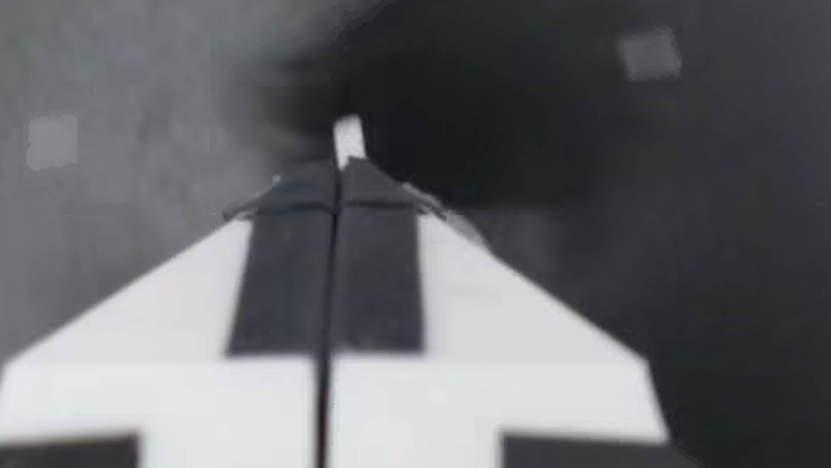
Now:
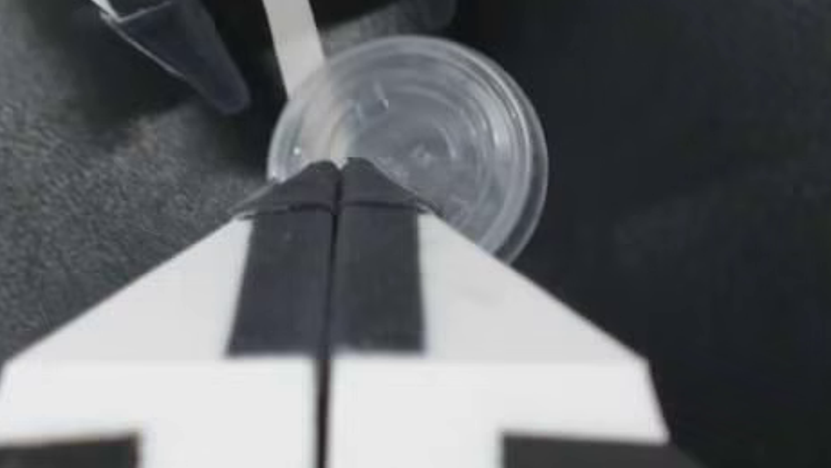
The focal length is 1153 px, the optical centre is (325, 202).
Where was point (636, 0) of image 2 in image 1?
[554, 225]
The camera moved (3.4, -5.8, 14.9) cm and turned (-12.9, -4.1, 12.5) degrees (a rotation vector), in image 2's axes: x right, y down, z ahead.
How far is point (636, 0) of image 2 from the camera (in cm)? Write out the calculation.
Same point in image 1: (554, 225)
Lens distortion: small
Without the rotation = (554, 225) rotated by (12.9, 4.1, -12.5) degrees = (619, -100)
Disparity in y = -100 − 0 = -100 px
Pixels from centre = -100 − 202 = -302 px
Depth = (focal length × move down − pixels from centre × move ahead) / disparity = (1153 × (-5.8) − (-302) × 14.9) / (-100) = (-6687.4 − (-4499.8)) / (-100) = -2187.6 / (-100) = 21.9 cm
